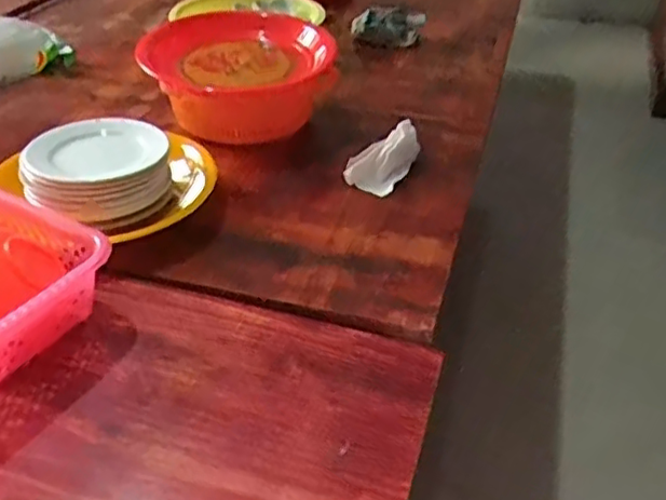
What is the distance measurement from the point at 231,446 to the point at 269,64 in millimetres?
582

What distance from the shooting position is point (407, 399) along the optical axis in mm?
564

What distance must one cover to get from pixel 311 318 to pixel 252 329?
57mm

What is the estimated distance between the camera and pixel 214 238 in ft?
2.46

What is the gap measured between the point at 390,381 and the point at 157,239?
12.08 inches

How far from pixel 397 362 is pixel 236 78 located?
1.626 ft

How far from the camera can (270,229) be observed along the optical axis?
75.3 centimetres

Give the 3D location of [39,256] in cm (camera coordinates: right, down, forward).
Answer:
(-25.1, 0.6, 59.6)

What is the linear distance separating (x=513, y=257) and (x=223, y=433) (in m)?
1.21

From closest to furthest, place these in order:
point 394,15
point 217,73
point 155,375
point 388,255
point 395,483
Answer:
point 395,483
point 155,375
point 388,255
point 217,73
point 394,15

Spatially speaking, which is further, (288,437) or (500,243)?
(500,243)

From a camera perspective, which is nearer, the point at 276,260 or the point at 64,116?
the point at 276,260

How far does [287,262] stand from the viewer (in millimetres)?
702

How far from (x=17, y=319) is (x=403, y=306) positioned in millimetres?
326

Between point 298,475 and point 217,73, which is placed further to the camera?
point 217,73

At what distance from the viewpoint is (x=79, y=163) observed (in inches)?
28.57

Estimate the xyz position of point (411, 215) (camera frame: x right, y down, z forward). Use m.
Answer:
(0.089, -0.039, 0.779)

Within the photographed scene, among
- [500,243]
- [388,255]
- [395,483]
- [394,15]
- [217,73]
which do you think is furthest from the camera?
[500,243]

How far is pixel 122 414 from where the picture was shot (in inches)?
21.70

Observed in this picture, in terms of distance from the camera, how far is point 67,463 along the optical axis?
51.4 cm

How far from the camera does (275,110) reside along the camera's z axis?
2.773 feet

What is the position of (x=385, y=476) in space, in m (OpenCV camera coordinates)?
(0.039, 0.167, 0.508)

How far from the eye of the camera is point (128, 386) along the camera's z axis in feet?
1.88
